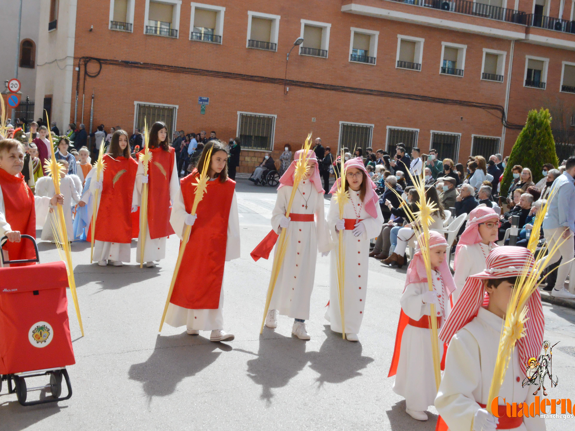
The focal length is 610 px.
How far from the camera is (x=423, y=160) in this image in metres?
19.3

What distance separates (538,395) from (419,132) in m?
28.0

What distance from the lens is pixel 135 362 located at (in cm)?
532

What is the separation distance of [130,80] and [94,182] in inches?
668

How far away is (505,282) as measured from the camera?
272cm

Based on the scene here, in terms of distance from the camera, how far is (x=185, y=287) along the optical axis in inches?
236

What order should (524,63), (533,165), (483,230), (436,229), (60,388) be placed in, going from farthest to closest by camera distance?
(524,63) → (533,165) → (436,229) → (483,230) → (60,388)

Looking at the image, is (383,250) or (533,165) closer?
(383,250)

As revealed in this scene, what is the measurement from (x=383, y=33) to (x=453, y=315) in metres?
27.6

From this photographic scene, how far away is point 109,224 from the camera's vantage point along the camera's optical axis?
9.17m

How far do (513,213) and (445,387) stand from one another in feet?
29.2

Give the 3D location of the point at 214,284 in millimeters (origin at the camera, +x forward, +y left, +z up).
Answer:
(6014, 718, -684)

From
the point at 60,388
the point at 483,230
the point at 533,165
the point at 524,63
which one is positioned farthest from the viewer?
the point at 524,63

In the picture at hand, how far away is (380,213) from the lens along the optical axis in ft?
21.9

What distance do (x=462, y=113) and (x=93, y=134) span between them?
17.7 metres

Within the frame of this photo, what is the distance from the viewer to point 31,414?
13.8ft

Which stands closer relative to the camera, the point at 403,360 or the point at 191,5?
the point at 403,360

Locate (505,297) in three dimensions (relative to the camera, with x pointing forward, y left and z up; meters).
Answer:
(2.73, -0.97, -0.37)

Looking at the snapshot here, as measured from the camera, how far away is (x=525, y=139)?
668 inches

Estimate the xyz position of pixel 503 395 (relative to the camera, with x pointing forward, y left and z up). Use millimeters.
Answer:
(2790, -980, -821)

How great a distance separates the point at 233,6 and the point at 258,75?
3.08 meters

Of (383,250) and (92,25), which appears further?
(92,25)

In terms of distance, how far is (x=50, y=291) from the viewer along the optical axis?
438 centimetres
